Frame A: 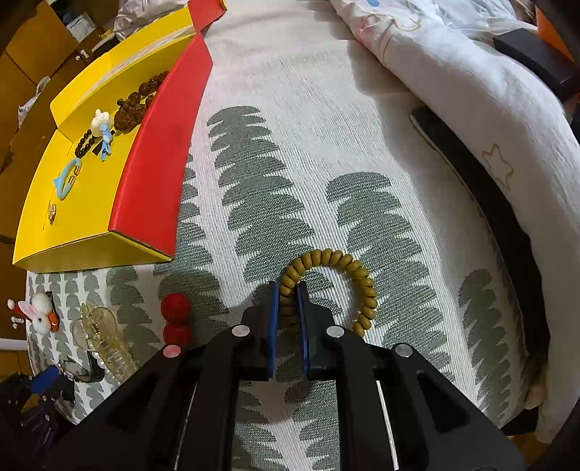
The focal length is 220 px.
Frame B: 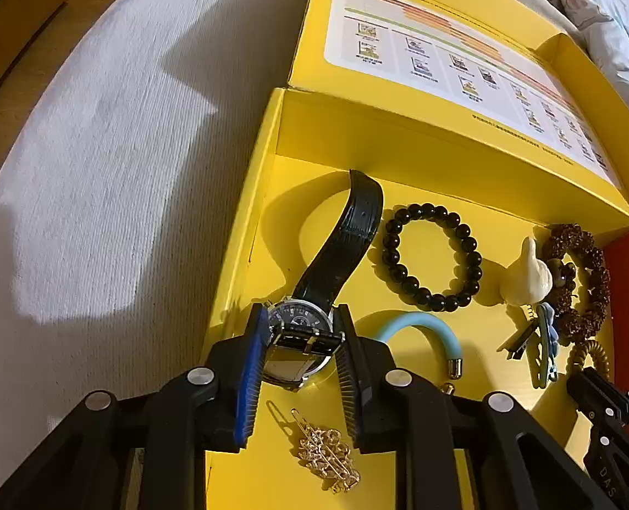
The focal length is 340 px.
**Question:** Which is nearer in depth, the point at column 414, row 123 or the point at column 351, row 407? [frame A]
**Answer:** The point at column 351, row 407

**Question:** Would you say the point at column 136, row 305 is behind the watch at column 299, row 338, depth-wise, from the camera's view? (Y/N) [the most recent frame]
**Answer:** Y

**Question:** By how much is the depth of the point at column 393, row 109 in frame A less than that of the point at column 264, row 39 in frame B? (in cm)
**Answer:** 4.3 centimeters

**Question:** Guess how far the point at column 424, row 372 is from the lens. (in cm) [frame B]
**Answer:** 17.0 centimeters

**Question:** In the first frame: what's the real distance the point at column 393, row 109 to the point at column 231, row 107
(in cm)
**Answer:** 14.7 centimeters

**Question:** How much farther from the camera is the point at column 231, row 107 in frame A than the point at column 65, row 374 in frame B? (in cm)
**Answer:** 4.8 centimeters

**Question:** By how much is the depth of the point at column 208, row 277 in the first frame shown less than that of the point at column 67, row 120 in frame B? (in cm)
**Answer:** 4.1 centimeters

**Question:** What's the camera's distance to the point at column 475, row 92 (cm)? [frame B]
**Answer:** 19.2 centimeters

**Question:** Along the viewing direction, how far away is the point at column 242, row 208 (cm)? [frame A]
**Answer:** 14.3 centimeters

